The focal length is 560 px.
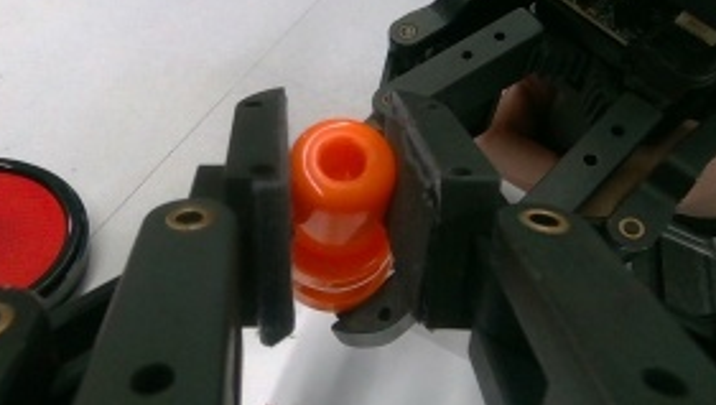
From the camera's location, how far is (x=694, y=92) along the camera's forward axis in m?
0.132

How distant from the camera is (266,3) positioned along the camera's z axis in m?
0.323

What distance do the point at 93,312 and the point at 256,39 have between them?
0.249 m

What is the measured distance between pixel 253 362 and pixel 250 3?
22.2cm

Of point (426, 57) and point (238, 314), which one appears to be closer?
point (238, 314)

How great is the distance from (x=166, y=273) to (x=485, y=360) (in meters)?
0.048

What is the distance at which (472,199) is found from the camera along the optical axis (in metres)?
0.083

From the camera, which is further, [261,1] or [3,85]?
[261,1]

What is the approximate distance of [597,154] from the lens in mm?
132

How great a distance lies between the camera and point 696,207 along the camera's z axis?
0.181 meters

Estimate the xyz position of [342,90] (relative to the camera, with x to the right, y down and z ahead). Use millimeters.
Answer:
(-9, -58, 287)

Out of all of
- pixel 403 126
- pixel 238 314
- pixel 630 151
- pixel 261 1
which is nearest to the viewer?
pixel 238 314

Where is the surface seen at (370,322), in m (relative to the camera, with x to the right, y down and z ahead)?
(0.002, 0.026, 0.121)

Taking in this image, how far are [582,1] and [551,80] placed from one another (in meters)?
0.024

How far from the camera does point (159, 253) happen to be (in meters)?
0.067

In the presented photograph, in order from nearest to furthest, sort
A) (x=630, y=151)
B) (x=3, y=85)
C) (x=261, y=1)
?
(x=630, y=151) < (x=3, y=85) < (x=261, y=1)

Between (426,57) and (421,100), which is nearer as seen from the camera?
(421,100)

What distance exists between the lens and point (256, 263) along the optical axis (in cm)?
8.2

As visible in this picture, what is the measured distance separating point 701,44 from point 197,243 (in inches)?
4.83

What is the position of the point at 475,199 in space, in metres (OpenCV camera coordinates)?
(0.017, 0.000, 0.084)

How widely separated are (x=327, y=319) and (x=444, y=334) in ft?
0.143

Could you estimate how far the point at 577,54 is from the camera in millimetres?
149

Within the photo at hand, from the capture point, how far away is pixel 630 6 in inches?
5.47
